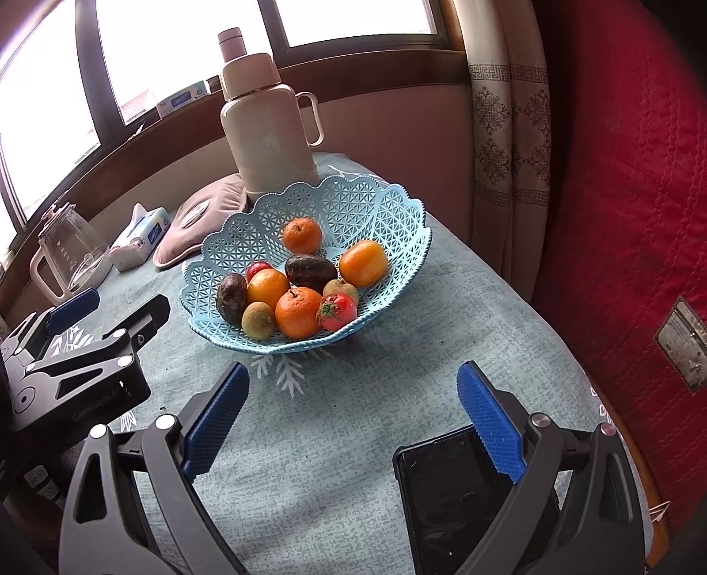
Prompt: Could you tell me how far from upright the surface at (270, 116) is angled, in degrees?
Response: 2°

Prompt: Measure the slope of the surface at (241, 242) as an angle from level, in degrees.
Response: 55°

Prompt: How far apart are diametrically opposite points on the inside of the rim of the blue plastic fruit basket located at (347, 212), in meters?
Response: 0.206m

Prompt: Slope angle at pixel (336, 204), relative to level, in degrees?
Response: 53°

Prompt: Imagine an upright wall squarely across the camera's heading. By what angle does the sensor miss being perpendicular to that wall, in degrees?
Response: 48°

